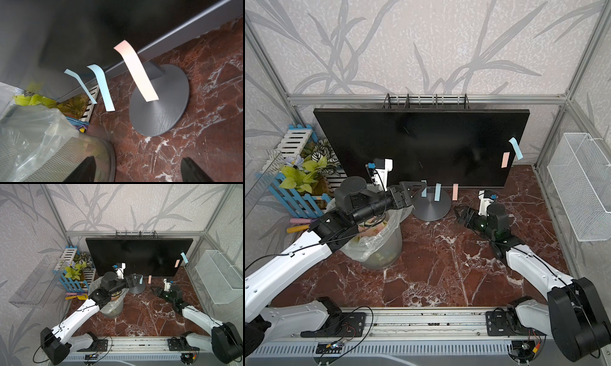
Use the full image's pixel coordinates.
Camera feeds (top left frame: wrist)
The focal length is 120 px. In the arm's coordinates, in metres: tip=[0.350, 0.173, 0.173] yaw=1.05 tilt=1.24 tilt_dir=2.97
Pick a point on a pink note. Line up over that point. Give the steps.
Pink note: pixel (136, 73)
Spot straight below the gripper: (211, 174)
Offset right in the picture ≈ 0.004 m
Offset up in the picture ≈ 0.086 m
Picture right, in the arm's axes = (cos(yaw), sin(yaw)) = (cos(1.05), sin(1.05)) = (0.498, 0.867)
Picture up, in the arm's axes = (-sin(yaw), cos(yaw)) = (-0.867, 0.498)
Move = offset right × picture right + offset up × picture up = 0.004 × (0.498, 0.867) + 0.086 × (-0.867, 0.498) = (-0.073, 0.046) m
Target = tip + move = (0.350, 0.173) + (-0.073, 0.046) = (0.277, 0.219) m
Length of the move = √((-0.073)² + 0.046²) = 0.086 m
Already lined up (within 0.02 m)? 0.086 ≥ 0.02, so no
